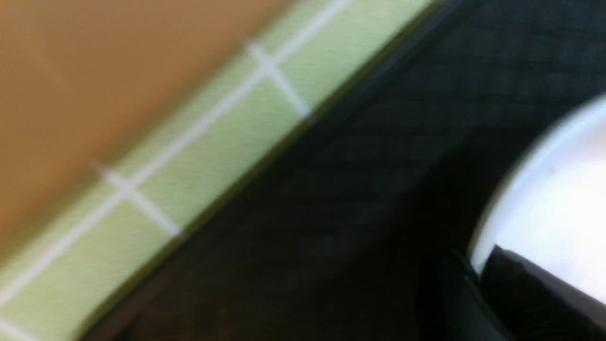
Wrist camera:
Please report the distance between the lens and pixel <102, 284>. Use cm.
11.6 cm.
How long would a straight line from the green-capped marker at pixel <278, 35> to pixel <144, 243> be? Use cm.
Not in view.
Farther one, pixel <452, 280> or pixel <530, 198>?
Pixel <530, 198>.
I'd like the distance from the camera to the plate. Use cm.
13.3 cm.
